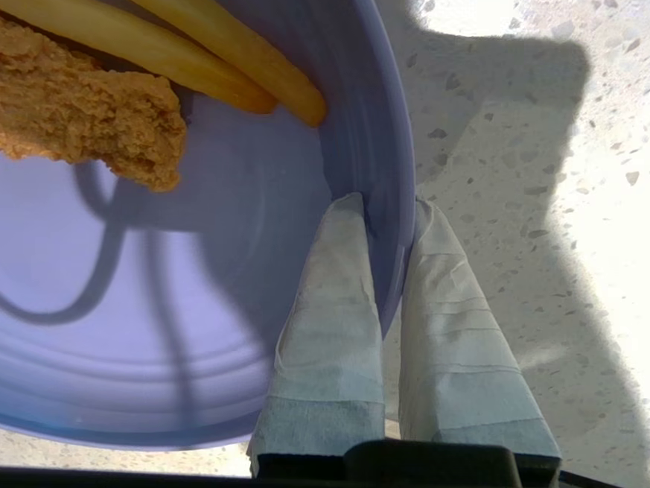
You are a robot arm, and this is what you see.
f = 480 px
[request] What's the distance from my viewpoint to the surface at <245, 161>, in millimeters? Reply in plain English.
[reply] The camera sees the surface at <245, 161> at a depth of 137 mm.
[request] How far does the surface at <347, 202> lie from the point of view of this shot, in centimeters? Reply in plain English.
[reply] Looking through the camera, the surface at <347, 202> is about 12.5 cm away.
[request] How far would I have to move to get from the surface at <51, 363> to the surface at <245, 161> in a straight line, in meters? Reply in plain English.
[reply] Going straight from the surface at <51, 363> to the surface at <245, 161> covers 0.115 m.
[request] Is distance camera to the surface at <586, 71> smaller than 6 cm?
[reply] nope
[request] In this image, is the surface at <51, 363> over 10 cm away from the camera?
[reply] yep
